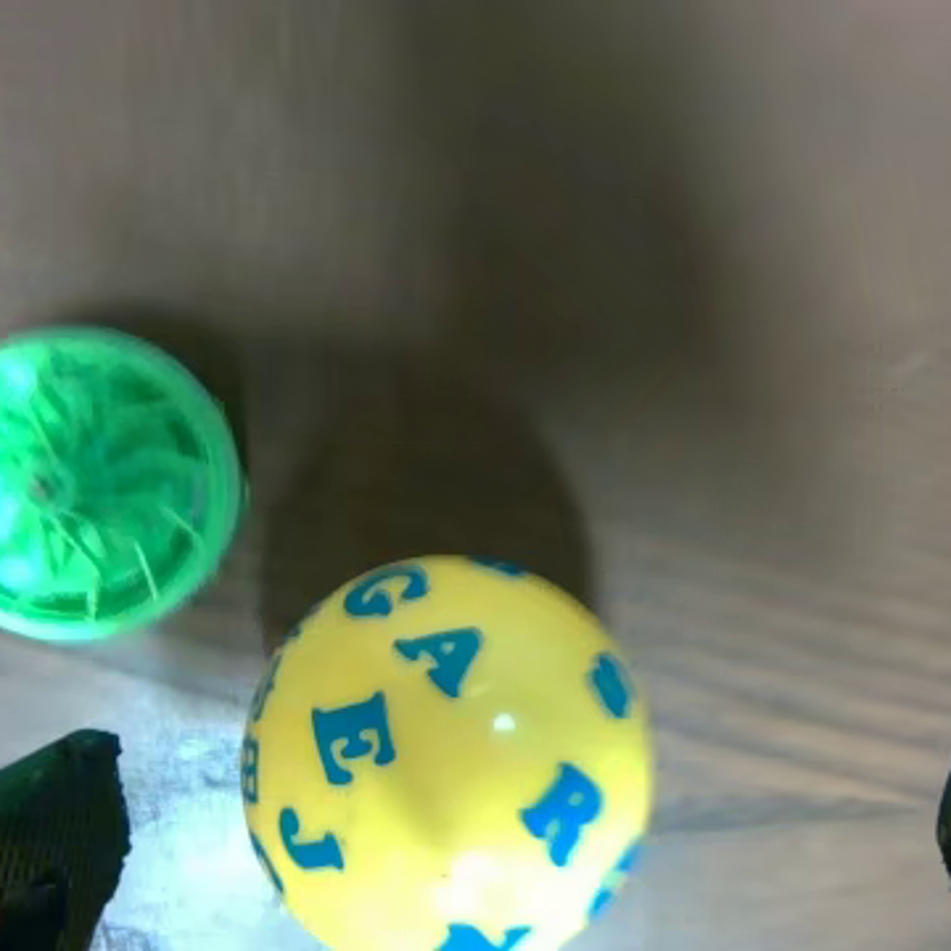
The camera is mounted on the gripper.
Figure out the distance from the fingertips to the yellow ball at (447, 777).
1.9 cm.
